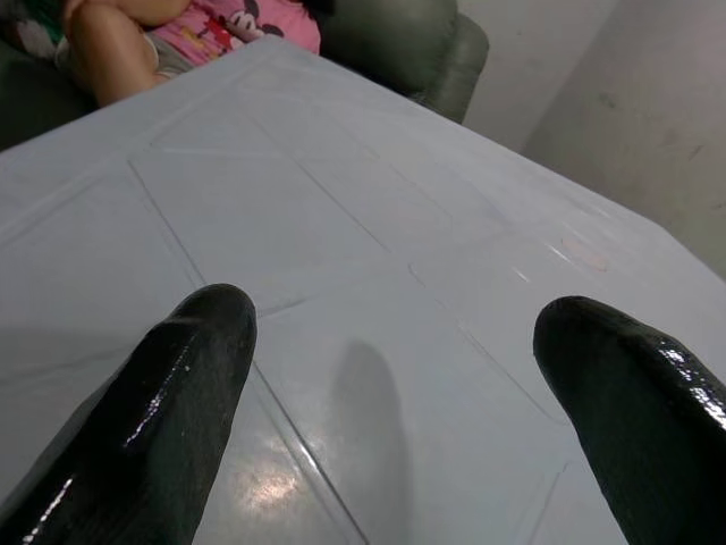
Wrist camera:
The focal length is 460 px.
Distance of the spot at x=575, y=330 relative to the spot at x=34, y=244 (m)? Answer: Somewhere around 0.158 m.
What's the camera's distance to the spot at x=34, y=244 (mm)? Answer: Approximately 145 mm.
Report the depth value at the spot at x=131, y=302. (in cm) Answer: Close to 14.5 cm.
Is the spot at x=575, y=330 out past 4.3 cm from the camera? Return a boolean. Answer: true
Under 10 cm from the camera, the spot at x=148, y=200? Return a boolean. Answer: false
